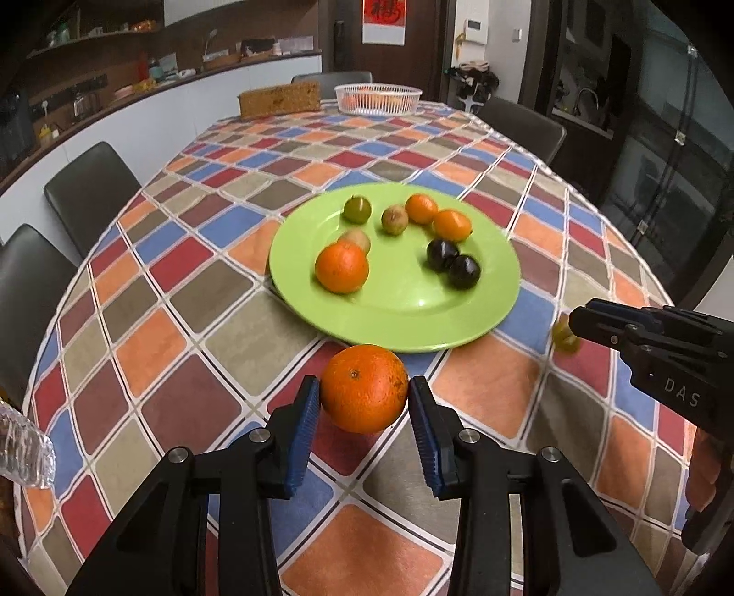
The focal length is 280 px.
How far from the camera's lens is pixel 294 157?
1.371ft

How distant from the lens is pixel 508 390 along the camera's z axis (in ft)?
0.56

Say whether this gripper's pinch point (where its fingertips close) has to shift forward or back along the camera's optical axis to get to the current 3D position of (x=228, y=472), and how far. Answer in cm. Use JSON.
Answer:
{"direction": "back", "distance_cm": 7.3}

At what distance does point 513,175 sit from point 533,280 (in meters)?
0.29

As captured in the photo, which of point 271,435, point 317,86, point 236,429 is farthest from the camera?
point 317,86

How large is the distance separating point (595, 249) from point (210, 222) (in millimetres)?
509

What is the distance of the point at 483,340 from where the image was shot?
19.7 cm

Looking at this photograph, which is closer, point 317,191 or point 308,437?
point 308,437

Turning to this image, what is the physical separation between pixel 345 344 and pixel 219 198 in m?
0.30

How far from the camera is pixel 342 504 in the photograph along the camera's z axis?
5.08 inches

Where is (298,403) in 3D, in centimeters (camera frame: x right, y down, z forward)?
(-2.3, 3.2, 9.3)

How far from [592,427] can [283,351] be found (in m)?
0.24

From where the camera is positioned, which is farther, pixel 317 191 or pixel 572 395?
pixel 317 191

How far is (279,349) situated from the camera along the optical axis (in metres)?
0.19

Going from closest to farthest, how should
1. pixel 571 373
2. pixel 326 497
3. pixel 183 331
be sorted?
pixel 326 497 → pixel 571 373 → pixel 183 331

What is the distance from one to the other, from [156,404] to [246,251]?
166 millimetres

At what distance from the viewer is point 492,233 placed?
25.2cm

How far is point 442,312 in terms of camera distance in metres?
0.20

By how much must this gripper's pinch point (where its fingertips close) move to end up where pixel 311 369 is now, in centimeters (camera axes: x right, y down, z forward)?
(-3.4, 0.3, 5.1)

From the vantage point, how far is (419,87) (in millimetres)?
1738

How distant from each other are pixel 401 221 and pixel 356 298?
0.303 ft

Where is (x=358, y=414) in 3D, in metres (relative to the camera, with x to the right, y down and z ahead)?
(-0.002, 0.040, 0.105)

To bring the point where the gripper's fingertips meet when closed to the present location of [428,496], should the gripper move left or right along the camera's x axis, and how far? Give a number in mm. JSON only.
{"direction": "right", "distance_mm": 37}

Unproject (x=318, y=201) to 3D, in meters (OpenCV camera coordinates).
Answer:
(-0.048, -0.116, 0.279)

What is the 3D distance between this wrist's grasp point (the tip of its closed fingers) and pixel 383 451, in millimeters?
51

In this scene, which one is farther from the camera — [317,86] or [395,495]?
[317,86]

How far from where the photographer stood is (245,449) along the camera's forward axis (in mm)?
67
